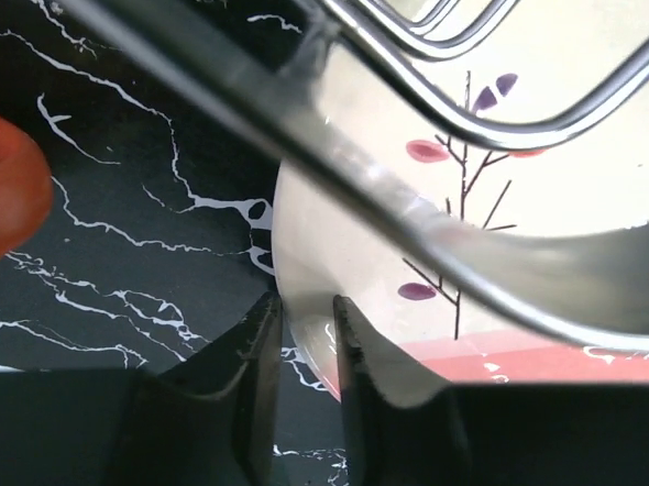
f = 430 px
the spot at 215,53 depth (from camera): 12.0 centimeters
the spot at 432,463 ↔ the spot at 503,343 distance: 13.5 centimeters
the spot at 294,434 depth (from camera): 19.1 centimeters
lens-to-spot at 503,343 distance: 16.5 centimeters
